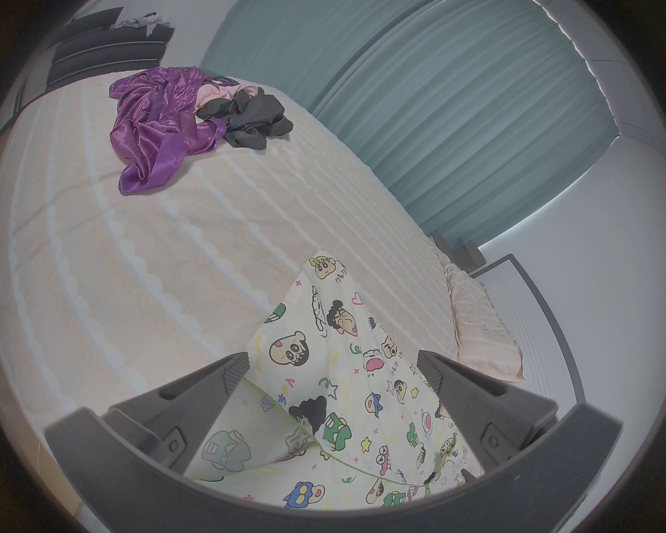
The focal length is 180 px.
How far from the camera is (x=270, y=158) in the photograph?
378 mm

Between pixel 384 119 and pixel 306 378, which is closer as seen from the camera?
pixel 306 378

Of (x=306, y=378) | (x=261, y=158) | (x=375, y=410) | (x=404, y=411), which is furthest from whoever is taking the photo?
(x=261, y=158)

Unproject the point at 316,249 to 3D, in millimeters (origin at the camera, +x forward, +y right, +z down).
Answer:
(322, -28, -30)

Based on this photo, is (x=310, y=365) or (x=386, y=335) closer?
(x=310, y=365)

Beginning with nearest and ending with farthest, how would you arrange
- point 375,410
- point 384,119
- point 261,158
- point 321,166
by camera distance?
point 375,410
point 261,158
point 321,166
point 384,119

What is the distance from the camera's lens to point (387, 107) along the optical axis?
3.179ft

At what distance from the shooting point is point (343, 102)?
40.32 inches

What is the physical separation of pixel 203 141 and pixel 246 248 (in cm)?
23.2

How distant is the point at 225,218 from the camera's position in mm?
230

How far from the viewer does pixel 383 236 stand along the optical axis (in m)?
0.57

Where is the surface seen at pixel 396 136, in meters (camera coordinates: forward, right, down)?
(1.070, 0.461, -0.935)

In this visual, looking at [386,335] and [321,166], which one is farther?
[321,166]

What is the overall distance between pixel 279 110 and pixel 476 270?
153.1cm

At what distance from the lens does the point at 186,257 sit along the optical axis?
17.1cm

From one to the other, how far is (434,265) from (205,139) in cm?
98.7

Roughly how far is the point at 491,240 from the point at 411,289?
1367 millimetres

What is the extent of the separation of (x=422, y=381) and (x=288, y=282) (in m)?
0.33

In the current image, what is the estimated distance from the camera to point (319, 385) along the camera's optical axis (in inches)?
7.53

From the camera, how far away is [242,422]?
12.6cm

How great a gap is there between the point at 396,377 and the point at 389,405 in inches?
2.19

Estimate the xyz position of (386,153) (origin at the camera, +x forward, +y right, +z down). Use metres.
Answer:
(1.167, 0.404, -0.836)

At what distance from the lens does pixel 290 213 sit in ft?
1.07
